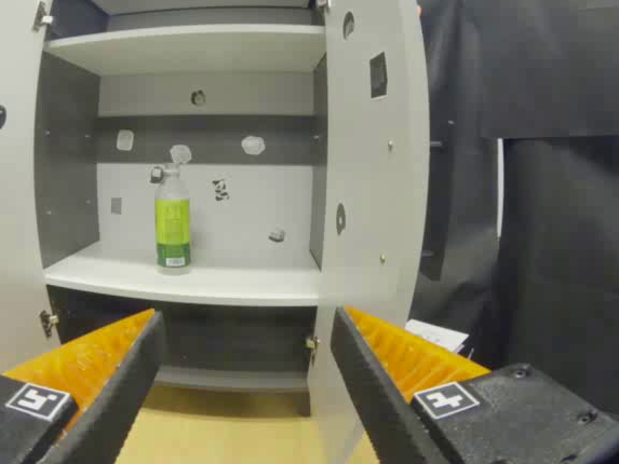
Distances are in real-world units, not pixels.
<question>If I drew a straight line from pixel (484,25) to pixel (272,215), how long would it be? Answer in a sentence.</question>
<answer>The actual distance between pixel (484,25) and pixel (272,215) is close to 41.8 inches.</answer>
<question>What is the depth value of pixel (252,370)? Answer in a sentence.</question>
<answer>The depth of pixel (252,370) is 26.3 inches.</answer>
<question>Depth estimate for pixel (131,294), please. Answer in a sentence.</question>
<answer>The range from the camera to pixel (131,294) is 19.6 inches.</answer>
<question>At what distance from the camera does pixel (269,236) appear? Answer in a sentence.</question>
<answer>The estimated depth of pixel (269,236) from the camera is 31.1 inches.</answer>
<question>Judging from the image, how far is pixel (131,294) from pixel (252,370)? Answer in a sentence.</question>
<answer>Pixel (131,294) and pixel (252,370) are 12.7 inches apart.</answer>
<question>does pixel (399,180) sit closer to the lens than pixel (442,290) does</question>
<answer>yes</answer>
